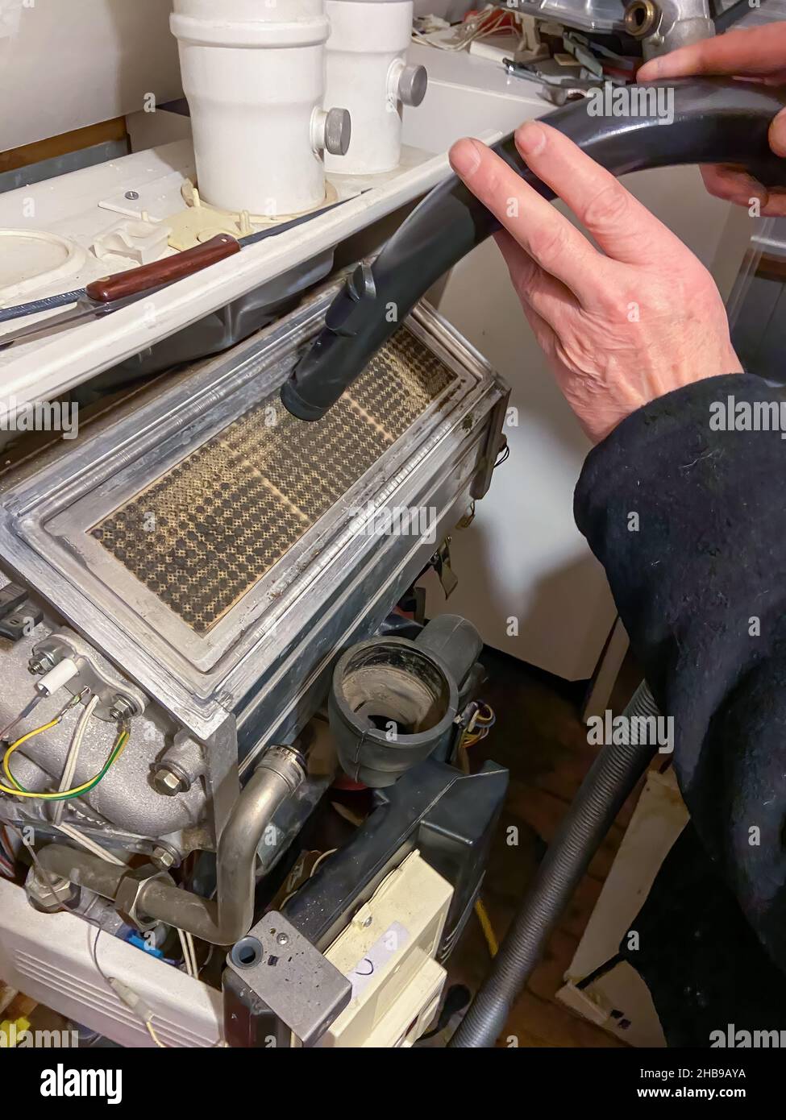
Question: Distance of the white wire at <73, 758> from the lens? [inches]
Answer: It's about 19.2in away.

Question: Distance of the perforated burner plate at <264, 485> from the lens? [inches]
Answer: It's about 22.6in away.

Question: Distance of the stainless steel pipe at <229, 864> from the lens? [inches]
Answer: It's about 19.3in away.

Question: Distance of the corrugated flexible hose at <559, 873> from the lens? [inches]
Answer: It's about 31.7in away.

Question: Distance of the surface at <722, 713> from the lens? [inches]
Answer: It's about 17.5in away.

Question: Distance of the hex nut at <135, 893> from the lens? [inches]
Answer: It's about 21.6in away.

